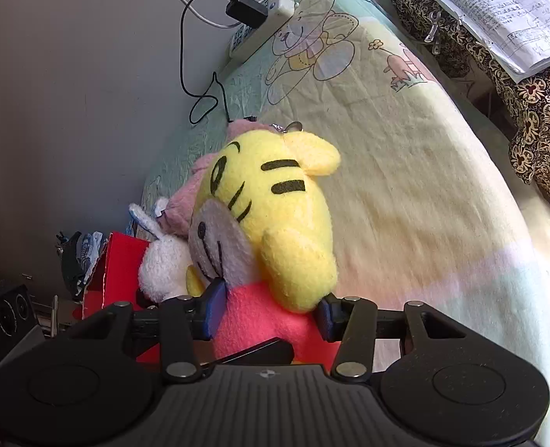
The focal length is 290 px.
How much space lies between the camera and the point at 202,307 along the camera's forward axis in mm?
100

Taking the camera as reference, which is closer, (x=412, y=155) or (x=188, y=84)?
(x=412, y=155)

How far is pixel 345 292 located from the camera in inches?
8.52

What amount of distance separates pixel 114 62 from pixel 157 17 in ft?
0.511

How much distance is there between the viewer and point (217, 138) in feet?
1.614

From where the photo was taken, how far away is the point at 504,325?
119 millimetres

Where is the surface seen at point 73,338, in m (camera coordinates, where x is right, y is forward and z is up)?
(-0.054, 0.060, -0.032)

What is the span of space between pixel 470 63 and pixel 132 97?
890 millimetres

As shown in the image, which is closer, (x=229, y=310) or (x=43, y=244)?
(x=229, y=310)

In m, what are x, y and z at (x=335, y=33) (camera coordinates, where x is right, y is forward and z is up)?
(0.079, 0.309, 0.244)

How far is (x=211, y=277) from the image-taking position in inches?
6.34

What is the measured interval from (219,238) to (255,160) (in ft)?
0.143

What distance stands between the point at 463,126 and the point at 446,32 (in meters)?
0.286

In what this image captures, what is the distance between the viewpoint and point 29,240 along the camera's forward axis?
1101 millimetres

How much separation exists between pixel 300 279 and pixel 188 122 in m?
0.658

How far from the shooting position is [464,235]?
15.5 centimetres

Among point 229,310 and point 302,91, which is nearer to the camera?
point 229,310

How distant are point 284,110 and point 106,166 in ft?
2.342

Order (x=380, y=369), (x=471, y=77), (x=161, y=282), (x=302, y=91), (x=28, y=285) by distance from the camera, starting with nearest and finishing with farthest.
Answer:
1. (x=380, y=369)
2. (x=161, y=282)
3. (x=302, y=91)
4. (x=471, y=77)
5. (x=28, y=285)

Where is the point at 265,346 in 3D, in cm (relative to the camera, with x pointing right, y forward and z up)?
(-0.4, 11.8, -5.3)

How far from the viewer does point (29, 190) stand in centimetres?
80.8

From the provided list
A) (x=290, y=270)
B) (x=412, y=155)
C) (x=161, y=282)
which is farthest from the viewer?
(x=161, y=282)

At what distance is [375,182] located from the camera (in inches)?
8.68
